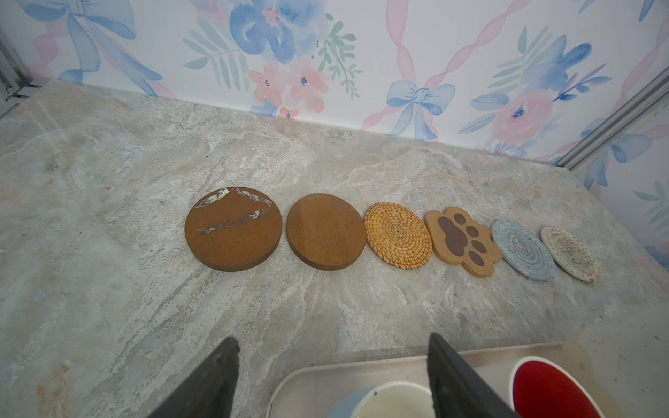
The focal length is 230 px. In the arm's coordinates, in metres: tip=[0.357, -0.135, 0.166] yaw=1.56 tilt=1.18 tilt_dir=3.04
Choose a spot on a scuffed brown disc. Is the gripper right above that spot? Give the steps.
Scuffed brown disc: pixel (233, 228)
Going straight down, the gripper lands at: (289, 394)
Offset right in the image ~ -0.081 m
Offset up in the image ~ 0.147 m
Image right, in the arm's axes = (cos(yaw), sin(yaw)) = (cos(1.56), sin(1.56)) = (0.011, 1.000)
Image up, in the arm's axes = (-sin(yaw), cos(yaw)) = (-1.000, 0.011)
Move = offset right * image right + offset up * image up = -0.081 * (0.011, 1.000) + 0.147 * (-1.000, 0.011) = (-0.148, -0.079) m
Goal = tip + move = (0.357, -0.135) + (-0.148, -0.079) = (0.209, -0.214) m
Distance to move = sqrt((-0.148)**2 + (-0.079)**2) = 0.168 m
Lined up (within 0.02 m)? 0.168 >= 0.02, so no
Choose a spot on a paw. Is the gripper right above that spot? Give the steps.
Paw: pixel (460, 240)
Going straight down, the gripper lands at: (289, 394)
Offset right in the image ~ 0.244 m
Offset up in the image ~ 0.184 m
Image right, in the arm's axes = (cos(yaw), sin(yaw)) = (cos(1.56), sin(1.56)) = (0.011, 1.000)
Image up, in the arm's axes = (-sin(yaw), cos(yaw)) = (-1.000, 0.011)
Move = offset right * image right + offset up * image up = 0.244 * (0.011, 1.000) + 0.184 * (-1.000, 0.011) = (-0.181, 0.246) m
Goal = tip + move = (0.357, -0.135) + (-0.181, 0.246) = (0.176, 0.111) m
Distance to move = sqrt((-0.181)**2 + 0.246**2) = 0.305 m
Lined up (within 0.02 m)? 0.305 >= 0.02, so no
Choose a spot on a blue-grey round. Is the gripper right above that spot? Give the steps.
Blue-grey round: pixel (523, 249)
Going straight down, the gripper lands at: (289, 394)
Offset right in the image ~ 0.364 m
Offset up in the image ~ 0.186 m
Image right, in the arm's axes = (cos(yaw), sin(yaw)) = (cos(1.56), sin(1.56)) = (0.011, 1.000)
Image up, in the arm's axes = (-sin(yaw), cos(yaw)) = (-1.000, 0.011)
Move = offset right * image right + offset up * image up = 0.364 * (0.011, 1.000) + 0.186 * (-1.000, 0.011) = (-0.182, 0.366) m
Goal = tip + move = (0.357, -0.135) + (-0.182, 0.366) = (0.175, 0.231) m
Distance to move = sqrt((-0.182)**2 + 0.366**2) = 0.409 m
Lined up (within 0.02 m)? 0.409 >= 0.02, so no
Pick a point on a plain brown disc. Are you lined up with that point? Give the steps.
Plain brown disc: pixel (326, 232)
Going straight down, the gripper lands at: (289, 394)
Offset right in the image ~ 0.030 m
Offset up in the image ~ 0.161 m
Image right, in the arm's axes = (cos(yaw), sin(yaw)) = (cos(1.56), sin(1.56)) = (0.011, 1.000)
Image up, in the arm's axes = (-sin(yaw), cos(yaw)) = (-1.000, 0.011)
Move = offset right * image right + offset up * image up = 0.030 * (0.011, 1.000) + 0.161 * (-1.000, 0.011) = (-0.161, 0.032) m
Goal = tip + move = (0.357, -0.135) + (-0.161, 0.032) = (0.196, -0.103) m
Distance to move = sqrt((-0.161)**2 + 0.032**2) = 0.164 m
Lined up (within 0.02 m)? 0.164 >= 0.02, so no
